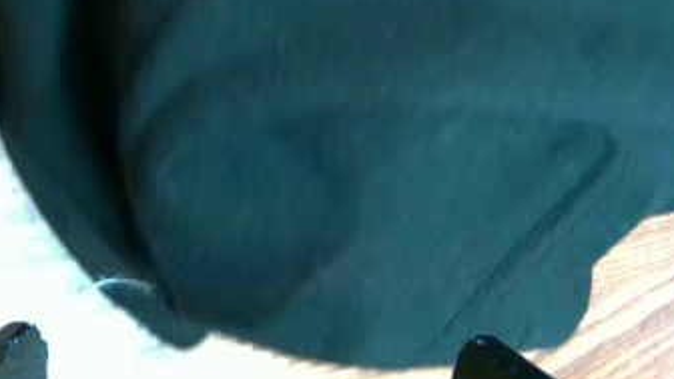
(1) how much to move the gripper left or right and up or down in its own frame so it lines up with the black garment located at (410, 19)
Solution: right: 2.9 cm, then up: 3.8 cm
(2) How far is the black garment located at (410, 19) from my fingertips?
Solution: 6.6 cm
